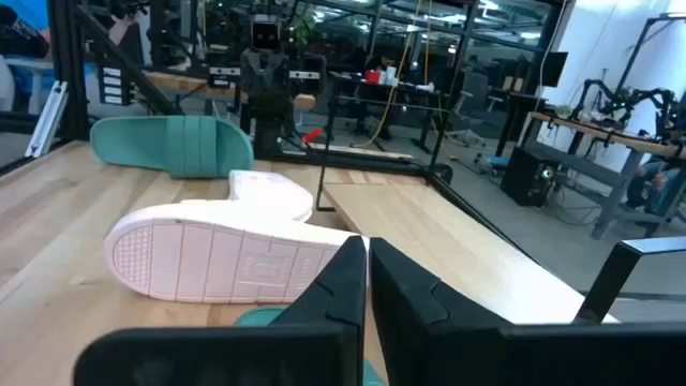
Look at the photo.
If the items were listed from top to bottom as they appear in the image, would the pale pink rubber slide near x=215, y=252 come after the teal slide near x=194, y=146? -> yes
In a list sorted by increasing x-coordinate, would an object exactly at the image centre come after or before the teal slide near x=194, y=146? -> after
